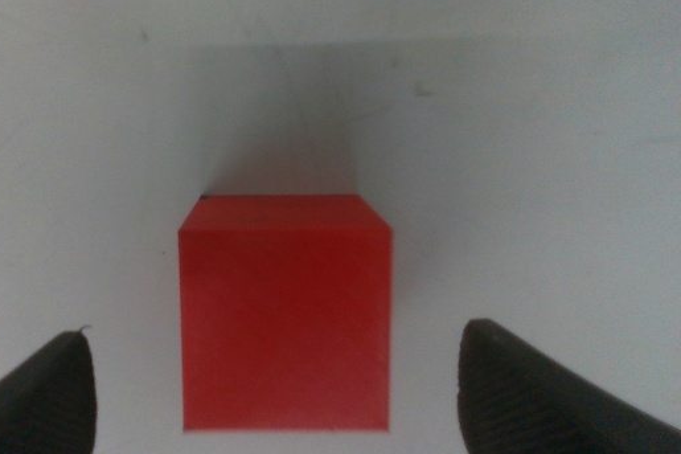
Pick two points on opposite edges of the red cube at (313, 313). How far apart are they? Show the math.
Physical size ≈ 4.4 cm
Edge pixels: (180, 313), (390, 313)
Size in the image = 390 − 180 = 210 px
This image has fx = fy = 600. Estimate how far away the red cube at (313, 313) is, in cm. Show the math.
Distance = focal length × physical size / size in the image = 600 × 4.4 / 210 = 12.6 cm
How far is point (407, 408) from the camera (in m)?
0.194
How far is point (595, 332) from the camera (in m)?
0.187
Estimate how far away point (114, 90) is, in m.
0.175
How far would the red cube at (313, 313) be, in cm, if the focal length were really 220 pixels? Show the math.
Distance = focal length × physical size / size in the image = 220 × 4.4 / 210 = 4.6 cm
